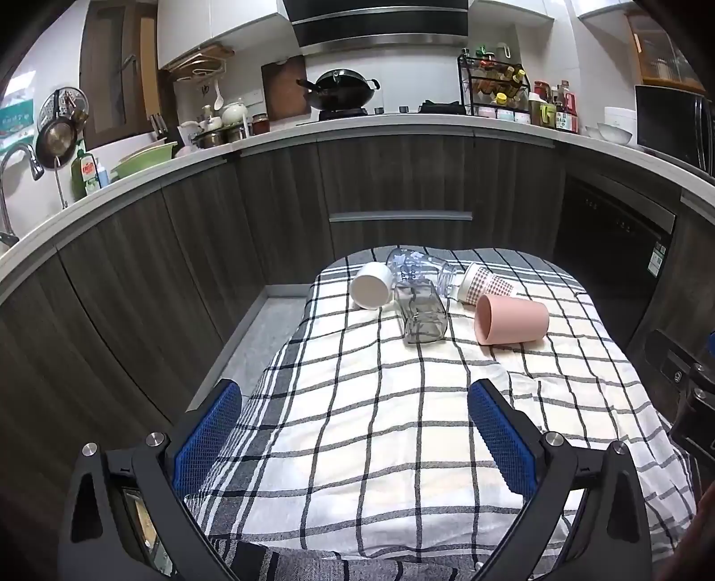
farther from camera (the red-checked paper cup at <477, 283> vs the pink cup at <502, 319>) - the red-checked paper cup
width (the white cup at <371, 289>) - 7 centimeters
3D distance between the pink cup at <502, 319> and the red-checked paper cup at <477, 283> - 10 centimeters
